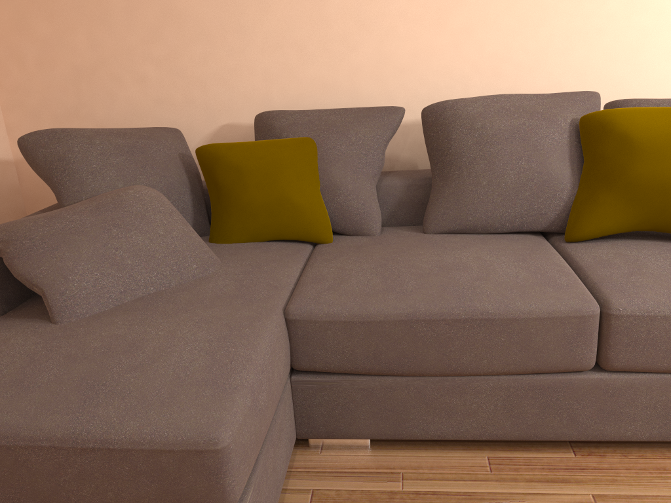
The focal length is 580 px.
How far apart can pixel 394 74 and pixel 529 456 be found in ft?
6.38

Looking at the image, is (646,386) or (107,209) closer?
(646,386)

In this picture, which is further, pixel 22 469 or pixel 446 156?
pixel 446 156

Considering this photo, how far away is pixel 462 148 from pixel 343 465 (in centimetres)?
137

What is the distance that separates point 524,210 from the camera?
2.40m

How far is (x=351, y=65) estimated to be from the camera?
118 inches

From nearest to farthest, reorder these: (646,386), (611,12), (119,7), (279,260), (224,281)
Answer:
(646,386), (224,281), (279,260), (611,12), (119,7)

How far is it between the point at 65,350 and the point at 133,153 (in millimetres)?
1186

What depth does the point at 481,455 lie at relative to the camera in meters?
1.97

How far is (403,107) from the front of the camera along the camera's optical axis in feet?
9.99

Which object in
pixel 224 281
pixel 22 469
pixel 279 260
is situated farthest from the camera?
pixel 279 260

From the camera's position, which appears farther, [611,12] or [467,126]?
[611,12]

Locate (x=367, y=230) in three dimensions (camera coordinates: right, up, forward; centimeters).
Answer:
(14, 9, 258)

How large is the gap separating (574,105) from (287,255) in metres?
1.38

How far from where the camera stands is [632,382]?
1833 millimetres

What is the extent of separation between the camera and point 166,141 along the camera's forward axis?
278cm

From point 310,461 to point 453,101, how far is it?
63.7 inches

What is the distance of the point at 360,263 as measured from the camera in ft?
7.19

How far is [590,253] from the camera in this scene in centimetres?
216

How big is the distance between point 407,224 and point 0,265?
1.70 m

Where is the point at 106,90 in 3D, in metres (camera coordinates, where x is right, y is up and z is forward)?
(-1.26, 0.89, 3.19)

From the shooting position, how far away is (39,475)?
137 cm

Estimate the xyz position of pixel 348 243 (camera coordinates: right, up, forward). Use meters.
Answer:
(0.06, 0.04, 2.51)
